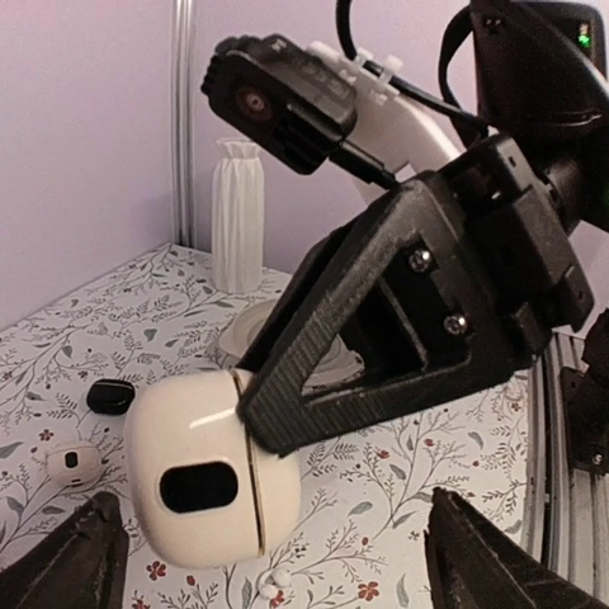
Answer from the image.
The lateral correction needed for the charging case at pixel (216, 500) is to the left.
